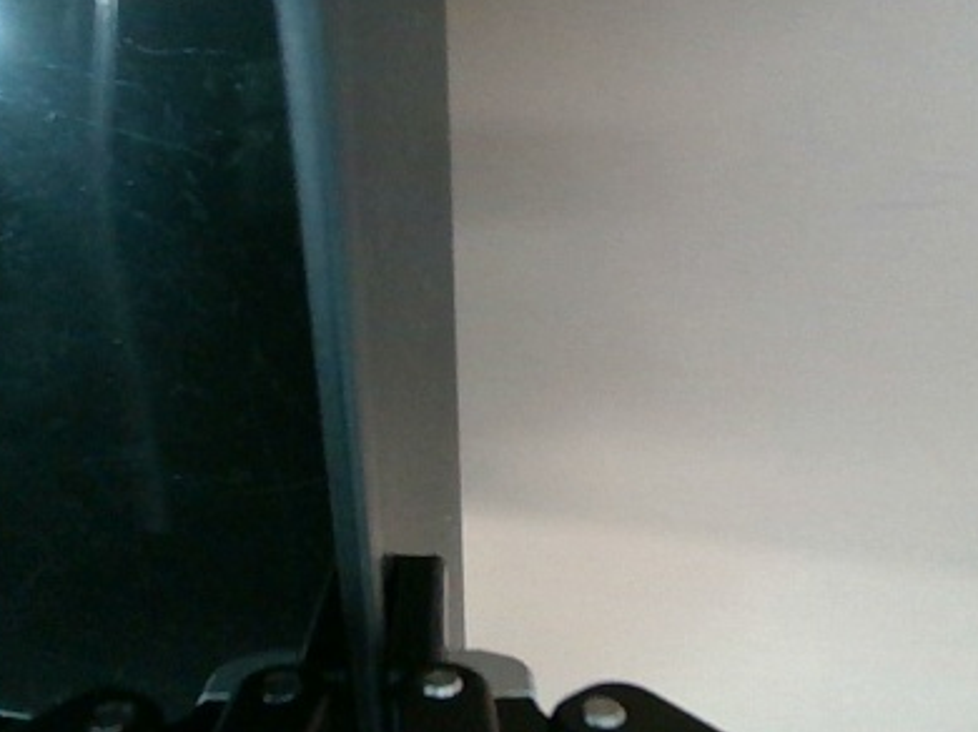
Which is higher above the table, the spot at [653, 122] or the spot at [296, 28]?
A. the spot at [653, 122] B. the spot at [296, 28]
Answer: B
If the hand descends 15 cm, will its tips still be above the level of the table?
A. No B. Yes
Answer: B
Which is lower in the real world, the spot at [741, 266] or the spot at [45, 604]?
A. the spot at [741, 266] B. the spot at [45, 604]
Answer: A
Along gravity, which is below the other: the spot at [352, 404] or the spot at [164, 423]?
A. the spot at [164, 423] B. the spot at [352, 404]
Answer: A
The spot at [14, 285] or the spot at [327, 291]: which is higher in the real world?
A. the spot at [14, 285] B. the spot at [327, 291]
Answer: B
